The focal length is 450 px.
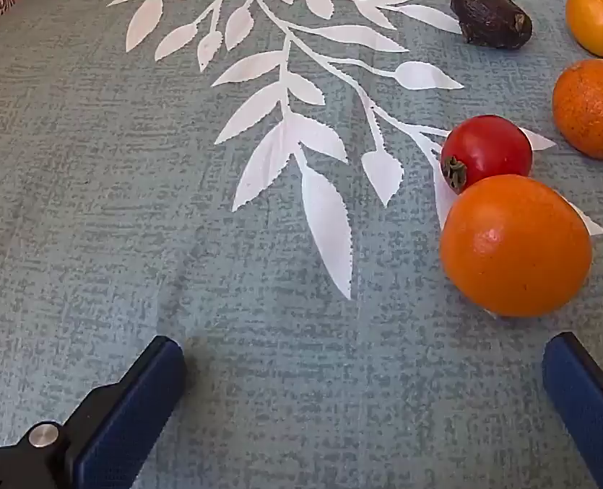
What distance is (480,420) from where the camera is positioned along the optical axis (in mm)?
100

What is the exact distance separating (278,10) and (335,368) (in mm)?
183

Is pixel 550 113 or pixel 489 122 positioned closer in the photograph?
pixel 489 122

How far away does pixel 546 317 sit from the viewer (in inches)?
4.43

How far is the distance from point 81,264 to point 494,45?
0.632 ft

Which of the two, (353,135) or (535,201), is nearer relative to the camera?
(535,201)

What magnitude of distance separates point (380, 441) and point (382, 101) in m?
0.125

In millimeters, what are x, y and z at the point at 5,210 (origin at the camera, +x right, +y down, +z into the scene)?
(-120, -11, 149)

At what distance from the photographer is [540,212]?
97mm

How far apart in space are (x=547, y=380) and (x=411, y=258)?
0.053 metres

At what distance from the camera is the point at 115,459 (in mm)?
78

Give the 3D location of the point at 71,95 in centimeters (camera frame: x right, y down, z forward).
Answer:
(-11.2, -6.7, 18.3)

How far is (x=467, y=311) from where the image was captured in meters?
0.117

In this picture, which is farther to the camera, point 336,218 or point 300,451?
point 336,218

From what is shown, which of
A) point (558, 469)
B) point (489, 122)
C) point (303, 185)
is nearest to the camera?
point (558, 469)

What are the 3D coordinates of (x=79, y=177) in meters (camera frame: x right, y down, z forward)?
(-0.088, -0.024, 0.158)

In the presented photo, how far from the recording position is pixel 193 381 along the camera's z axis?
115 millimetres

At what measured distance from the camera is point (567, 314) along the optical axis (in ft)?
0.368

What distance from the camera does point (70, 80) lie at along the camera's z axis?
0.189 m

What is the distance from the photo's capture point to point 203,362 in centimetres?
11.7

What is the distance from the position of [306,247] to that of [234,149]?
0.051m

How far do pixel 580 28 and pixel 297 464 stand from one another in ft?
0.723

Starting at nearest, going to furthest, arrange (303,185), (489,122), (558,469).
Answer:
(558,469) → (489,122) → (303,185)
